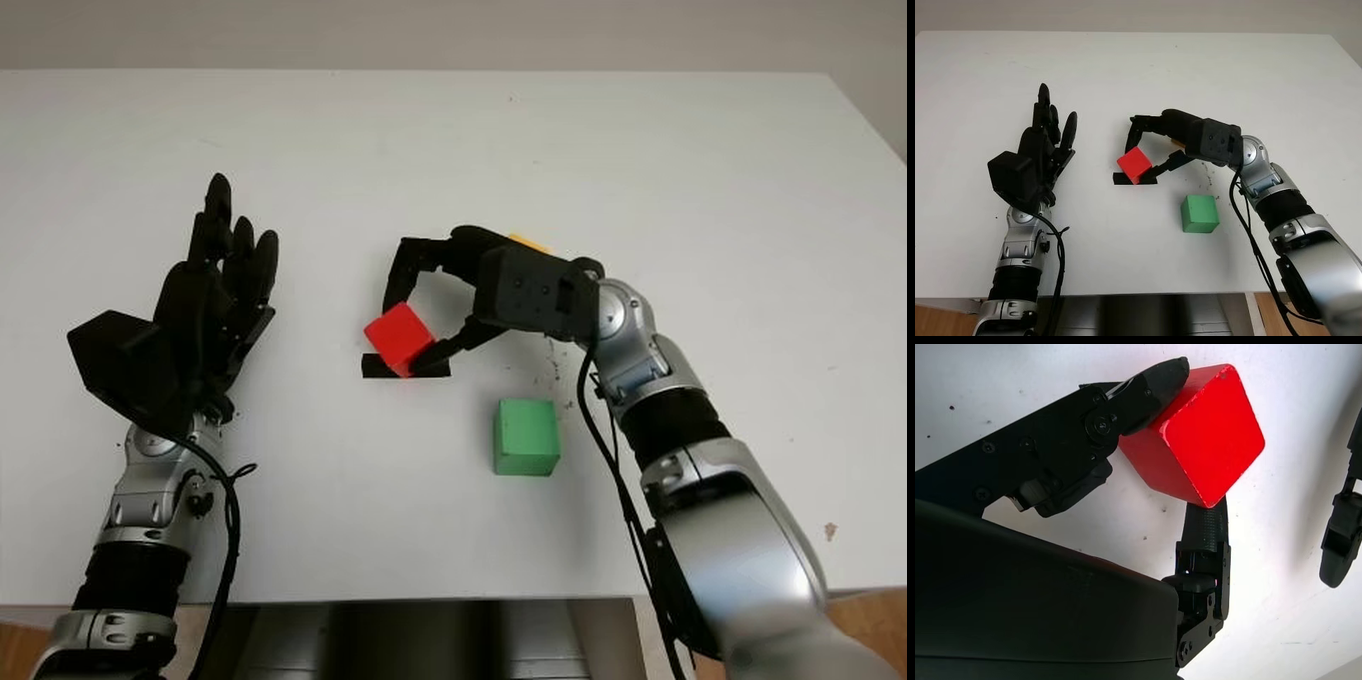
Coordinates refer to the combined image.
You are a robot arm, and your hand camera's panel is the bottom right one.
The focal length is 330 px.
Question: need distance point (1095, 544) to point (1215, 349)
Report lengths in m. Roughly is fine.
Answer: I'd say 0.14 metres.

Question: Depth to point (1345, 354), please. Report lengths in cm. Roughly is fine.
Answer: I'd estimate 22 centimetres.

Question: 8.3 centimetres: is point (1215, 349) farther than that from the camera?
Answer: Yes

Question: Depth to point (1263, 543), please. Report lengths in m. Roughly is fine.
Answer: The camera is 0.31 metres from point (1263, 543).

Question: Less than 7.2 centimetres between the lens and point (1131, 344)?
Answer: No

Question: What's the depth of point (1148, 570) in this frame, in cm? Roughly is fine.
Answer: Depth: 26 centimetres.

